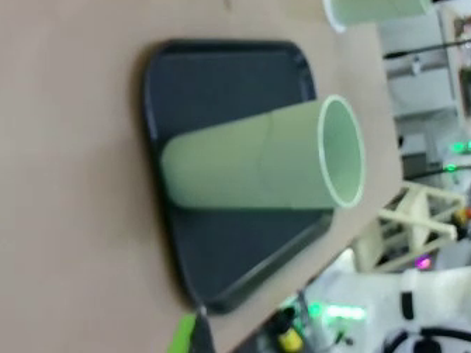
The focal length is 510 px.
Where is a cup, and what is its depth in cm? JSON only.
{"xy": [297, 155], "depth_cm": 36.2}
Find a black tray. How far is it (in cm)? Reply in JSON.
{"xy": [200, 85], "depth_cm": 50.3}
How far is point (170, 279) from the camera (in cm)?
42.6
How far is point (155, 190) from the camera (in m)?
0.427
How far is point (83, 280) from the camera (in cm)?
34.1
